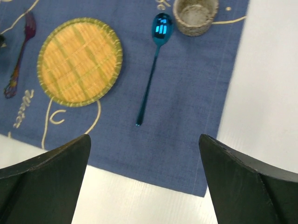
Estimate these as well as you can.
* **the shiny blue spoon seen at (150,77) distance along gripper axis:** 18.9 cm
